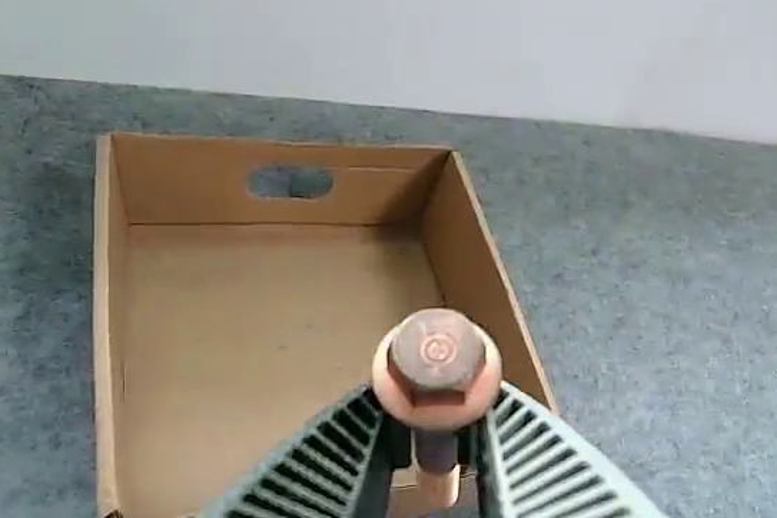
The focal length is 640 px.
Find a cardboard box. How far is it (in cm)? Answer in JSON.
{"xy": [243, 304], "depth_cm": 34.4}
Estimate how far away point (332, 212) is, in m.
0.39
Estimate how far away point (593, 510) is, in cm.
8.7
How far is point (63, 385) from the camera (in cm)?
29.9
